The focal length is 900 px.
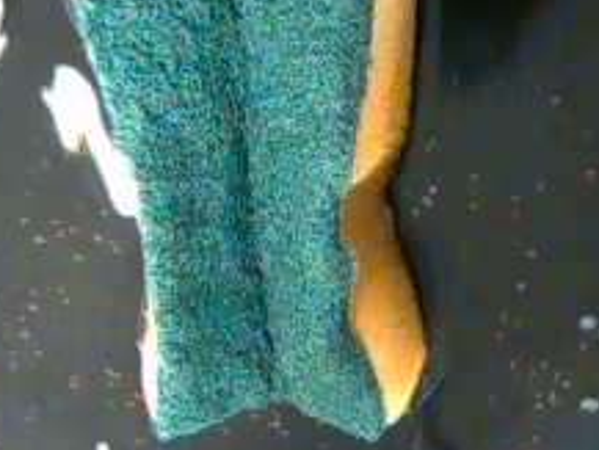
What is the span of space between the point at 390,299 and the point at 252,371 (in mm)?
30

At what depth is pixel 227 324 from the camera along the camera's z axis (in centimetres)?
15.3

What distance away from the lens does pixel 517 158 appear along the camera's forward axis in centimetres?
17.3

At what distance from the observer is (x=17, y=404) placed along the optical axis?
0.215 m

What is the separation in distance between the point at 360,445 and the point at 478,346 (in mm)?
39

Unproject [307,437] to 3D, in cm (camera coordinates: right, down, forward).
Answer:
(0.2, 5.0, 21.1)

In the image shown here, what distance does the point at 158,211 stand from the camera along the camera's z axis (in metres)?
0.142

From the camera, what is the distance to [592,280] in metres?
0.184

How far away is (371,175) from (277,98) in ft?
0.086

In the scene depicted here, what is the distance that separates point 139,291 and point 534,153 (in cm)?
8.8

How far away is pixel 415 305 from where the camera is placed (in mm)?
186

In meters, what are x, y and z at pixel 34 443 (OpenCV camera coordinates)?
(-0.064, 0.053, 0.220)

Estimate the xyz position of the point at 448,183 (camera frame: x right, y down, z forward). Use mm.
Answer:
(30, -8, 177)

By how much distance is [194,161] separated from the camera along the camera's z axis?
0.139 metres

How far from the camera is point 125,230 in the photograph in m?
0.189

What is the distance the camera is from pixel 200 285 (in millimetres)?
149

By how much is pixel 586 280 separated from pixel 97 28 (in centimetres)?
11.2
